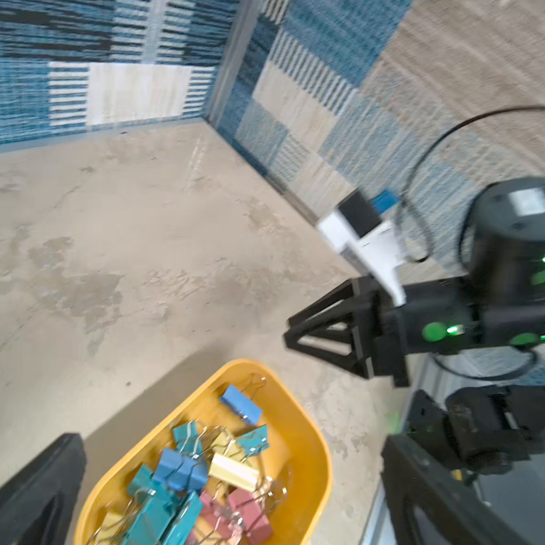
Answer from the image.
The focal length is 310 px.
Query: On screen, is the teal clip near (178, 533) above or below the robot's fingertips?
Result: below
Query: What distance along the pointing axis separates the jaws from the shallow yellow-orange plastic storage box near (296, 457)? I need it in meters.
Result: ~0.179 m
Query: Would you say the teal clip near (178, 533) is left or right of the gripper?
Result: left
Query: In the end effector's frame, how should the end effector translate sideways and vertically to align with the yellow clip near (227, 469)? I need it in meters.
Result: left 0.009 m, down 0.218 m
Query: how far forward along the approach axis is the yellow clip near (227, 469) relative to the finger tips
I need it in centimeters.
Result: ~13.3 cm
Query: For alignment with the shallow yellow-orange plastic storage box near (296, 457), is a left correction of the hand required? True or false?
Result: false
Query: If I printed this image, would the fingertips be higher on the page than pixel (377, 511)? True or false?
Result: true
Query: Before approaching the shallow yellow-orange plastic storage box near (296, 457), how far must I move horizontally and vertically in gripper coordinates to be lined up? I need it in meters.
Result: right 0.072 m, down 0.271 m
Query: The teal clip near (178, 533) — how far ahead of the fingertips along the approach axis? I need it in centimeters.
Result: ~8.8 cm
